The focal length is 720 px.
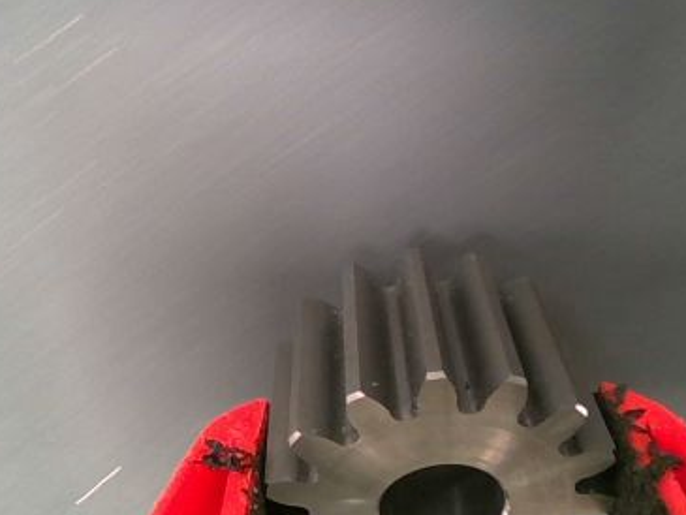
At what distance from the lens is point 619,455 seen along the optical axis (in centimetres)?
8.2

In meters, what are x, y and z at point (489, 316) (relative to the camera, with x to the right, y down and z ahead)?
(0.017, 0.007, 0.084)

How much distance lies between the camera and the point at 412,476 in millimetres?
91

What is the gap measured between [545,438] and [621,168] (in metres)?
0.041

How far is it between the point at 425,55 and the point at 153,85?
0.113 feet

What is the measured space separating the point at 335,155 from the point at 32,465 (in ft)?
0.253

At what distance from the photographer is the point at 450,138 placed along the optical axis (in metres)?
0.095

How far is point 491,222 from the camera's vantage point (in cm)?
10.2

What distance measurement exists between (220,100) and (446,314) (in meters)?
0.039

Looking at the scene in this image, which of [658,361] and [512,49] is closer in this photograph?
[512,49]

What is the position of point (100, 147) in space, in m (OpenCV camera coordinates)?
(-0.032, -0.014, 0.095)

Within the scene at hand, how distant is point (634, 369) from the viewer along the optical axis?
11.8cm

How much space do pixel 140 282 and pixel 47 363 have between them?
0.072ft

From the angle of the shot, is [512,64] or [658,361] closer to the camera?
[512,64]

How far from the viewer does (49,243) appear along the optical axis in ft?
0.338

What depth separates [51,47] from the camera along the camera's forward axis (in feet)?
0.288

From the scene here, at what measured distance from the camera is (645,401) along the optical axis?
0.270 feet

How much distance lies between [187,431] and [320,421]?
50mm

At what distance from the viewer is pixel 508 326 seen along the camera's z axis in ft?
0.298

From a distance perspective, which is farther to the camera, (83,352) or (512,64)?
(83,352)

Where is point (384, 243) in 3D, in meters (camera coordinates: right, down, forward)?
(0.006, -0.002, 0.104)
